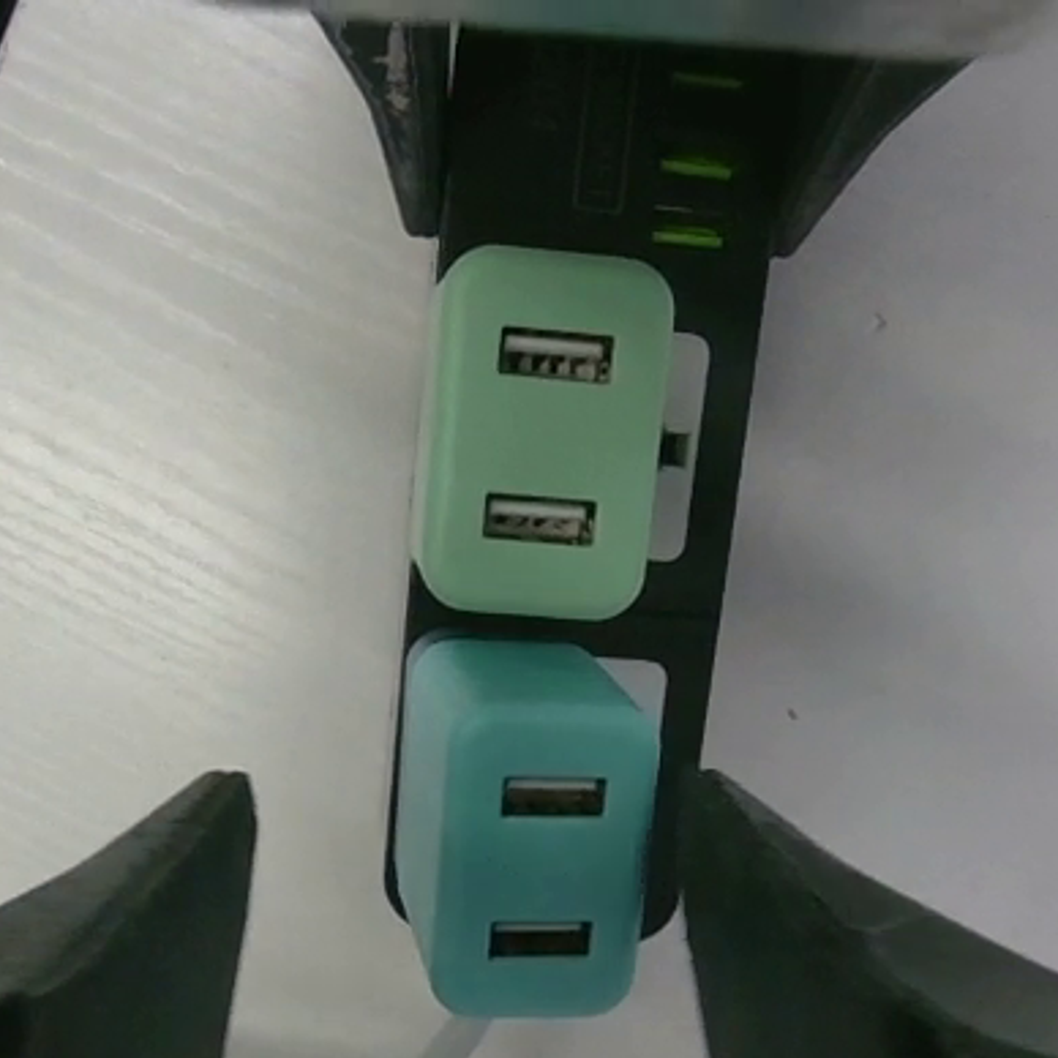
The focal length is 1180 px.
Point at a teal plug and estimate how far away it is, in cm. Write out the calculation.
Location: (530, 762)
Edges: (514, 1015), (535, 645)
Size in pixels = sqrt((535 - 514)^2 + (1015 - 645)^2) = 371 px
Real size: about 4.6 cm
Depth = focal length * real size / size in pixels = 1180 * 4.6 / 371 = 14.6 cm
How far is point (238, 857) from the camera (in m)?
0.14
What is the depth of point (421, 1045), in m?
0.23
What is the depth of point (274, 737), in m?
0.21
